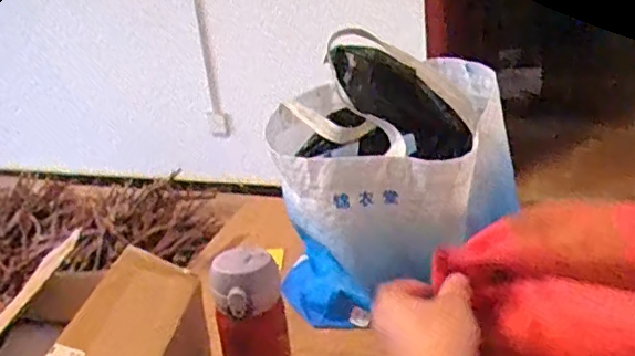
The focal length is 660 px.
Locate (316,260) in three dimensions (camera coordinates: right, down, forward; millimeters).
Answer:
(-1, 102, 815)

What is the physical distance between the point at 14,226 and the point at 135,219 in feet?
1.756

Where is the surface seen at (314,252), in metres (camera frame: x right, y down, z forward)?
(-0.003, 0.093, 0.823)

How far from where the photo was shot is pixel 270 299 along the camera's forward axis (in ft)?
1.965

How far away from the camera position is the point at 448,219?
65.3cm

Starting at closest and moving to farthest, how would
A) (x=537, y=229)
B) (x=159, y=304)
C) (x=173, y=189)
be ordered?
(x=537, y=229), (x=159, y=304), (x=173, y=189)

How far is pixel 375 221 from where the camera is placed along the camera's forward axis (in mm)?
688

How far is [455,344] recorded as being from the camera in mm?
389

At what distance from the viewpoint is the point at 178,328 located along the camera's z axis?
23.71 inches

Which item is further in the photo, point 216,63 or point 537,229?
point 216,63

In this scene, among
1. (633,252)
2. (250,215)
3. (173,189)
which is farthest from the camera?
(173,189)

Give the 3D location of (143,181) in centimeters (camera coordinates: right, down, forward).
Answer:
(-66.0, 1.5, 249.4)

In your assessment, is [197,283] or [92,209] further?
[92,209]

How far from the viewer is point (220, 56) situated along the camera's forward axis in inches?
105.68

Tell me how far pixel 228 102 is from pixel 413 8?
99.2 centimetres

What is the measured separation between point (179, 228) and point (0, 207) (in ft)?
2.367

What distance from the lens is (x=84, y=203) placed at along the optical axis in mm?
2457

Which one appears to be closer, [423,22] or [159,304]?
[159,304]

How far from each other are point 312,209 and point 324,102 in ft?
0.668

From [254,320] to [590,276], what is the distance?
0.969 feet

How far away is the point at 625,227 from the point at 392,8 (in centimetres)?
198.6

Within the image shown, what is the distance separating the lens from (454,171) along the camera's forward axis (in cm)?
63.2

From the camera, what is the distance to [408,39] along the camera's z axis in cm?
227.4
